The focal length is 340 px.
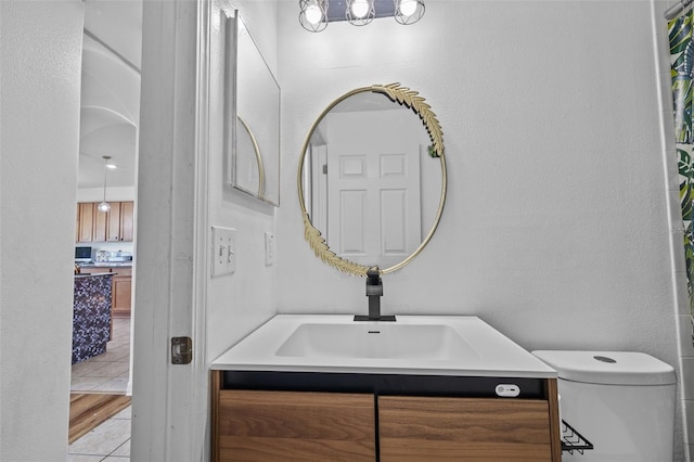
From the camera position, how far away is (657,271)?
130cm

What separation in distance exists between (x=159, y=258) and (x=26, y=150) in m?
0.31

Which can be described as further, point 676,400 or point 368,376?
point 676,400

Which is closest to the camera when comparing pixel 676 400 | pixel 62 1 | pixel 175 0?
pixel 62 1

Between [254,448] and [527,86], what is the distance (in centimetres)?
160

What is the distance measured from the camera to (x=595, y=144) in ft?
4.45

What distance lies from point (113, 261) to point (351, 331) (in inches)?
265

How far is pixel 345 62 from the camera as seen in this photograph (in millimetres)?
1487

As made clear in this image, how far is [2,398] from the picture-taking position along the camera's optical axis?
0.50 m

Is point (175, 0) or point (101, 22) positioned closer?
point (175, 0)

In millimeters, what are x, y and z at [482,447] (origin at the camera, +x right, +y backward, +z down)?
(299, -743, 479)

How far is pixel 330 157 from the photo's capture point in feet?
4.79

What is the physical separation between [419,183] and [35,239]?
121 centimetres

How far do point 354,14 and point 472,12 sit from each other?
1.70 ft

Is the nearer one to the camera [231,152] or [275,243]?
[231,152]

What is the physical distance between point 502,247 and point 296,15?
1371 millimetres

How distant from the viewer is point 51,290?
1.99 ft

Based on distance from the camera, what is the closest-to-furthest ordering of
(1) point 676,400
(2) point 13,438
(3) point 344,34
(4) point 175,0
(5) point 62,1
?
(2) point 13,438 → (5) point 62,1 → (4) point 175,0 → (1) point 676,400 → (3) point 344,34

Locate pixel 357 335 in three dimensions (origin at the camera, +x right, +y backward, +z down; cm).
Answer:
(4, -124, 39)

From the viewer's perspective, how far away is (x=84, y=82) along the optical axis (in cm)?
212

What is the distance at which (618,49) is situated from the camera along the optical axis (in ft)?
4.51

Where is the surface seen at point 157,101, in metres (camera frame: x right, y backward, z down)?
(-0.44, -0.79, -0.30)

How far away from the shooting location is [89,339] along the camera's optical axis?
10.4 ft
